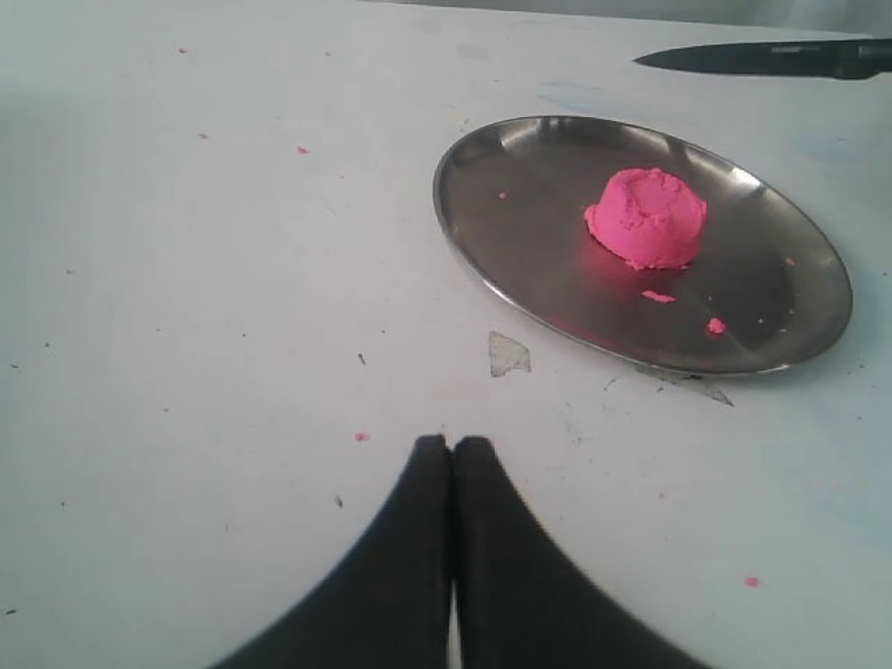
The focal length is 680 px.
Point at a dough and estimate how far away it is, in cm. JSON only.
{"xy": [644, 215], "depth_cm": 41.0}
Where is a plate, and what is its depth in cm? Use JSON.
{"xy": [487, 230], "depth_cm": 41.3}
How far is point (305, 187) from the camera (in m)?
0.42
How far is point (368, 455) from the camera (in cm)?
28.7
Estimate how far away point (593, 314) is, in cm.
37.6
